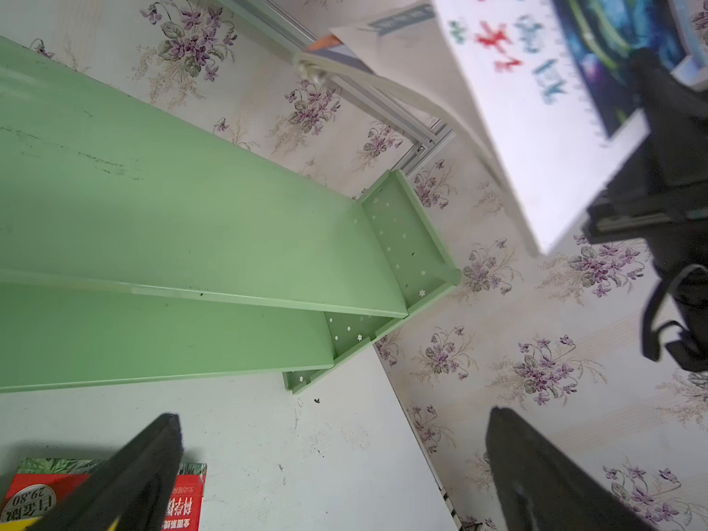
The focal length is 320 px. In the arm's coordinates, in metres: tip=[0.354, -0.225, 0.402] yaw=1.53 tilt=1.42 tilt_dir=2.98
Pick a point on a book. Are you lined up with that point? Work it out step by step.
Book: pixel (504, 54)
Where the gripper would land if lowered vertically: (179, 523)
Gap right in the picture ≈ 0.006 m
Gap up in the picture ≈ 0.108 m
Picture right, in the arm's axes = (cos(yaw), sin(yaw)) = (cos(1.53), sin(1.53)) = (0.041, 0.999)
Picture up, in the arm's axes = (-sin(yaw), cos(yaw)) = (-0.999, 0.041)
Move = gap right * picture right + gap up * picture up = 0.006 * (0.041, 0.999) + 0.108 * (-0.999, 0.041) = (-0.108, 0.010) m
New position = tip + move = (0.354, -0.225) + (-0.108, 0.010) = (0.246, -0.215) m
Length of the move = sqrt((-0.108)^2 + 0.010^2) = 0.108 m
Lined up (within 0.02 m)? 0.108 >= 0.02, so no
